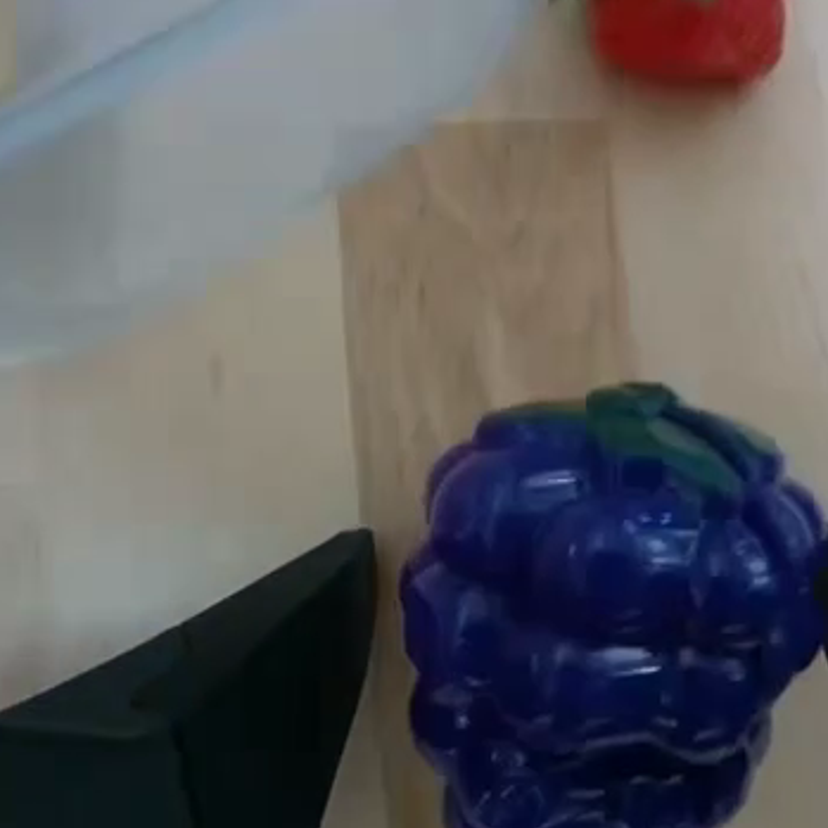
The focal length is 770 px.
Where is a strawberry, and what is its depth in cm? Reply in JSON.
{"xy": [670, 36], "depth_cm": 12.1}
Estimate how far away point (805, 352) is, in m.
0.132
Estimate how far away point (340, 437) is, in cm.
11.6
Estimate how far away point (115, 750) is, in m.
0.051
